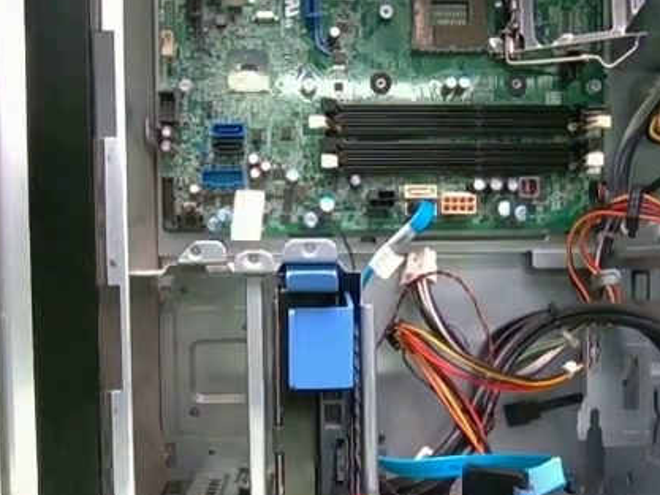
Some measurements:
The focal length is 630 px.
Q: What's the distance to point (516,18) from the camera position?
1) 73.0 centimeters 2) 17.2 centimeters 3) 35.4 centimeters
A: 3) 35.4 centimeters
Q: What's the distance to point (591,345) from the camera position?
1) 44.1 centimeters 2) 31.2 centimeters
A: 2) 31.2 centimeters
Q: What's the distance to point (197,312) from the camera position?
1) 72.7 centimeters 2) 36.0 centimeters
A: 2) 36.0 centimeters
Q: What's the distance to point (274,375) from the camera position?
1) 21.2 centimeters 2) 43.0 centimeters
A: 1) 21.2 centimeters
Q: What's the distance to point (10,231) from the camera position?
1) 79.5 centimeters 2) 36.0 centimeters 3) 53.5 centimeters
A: 2) 36.0 centimeters
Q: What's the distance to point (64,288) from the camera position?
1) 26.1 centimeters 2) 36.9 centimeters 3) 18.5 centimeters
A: 3) 18.5 centimeters
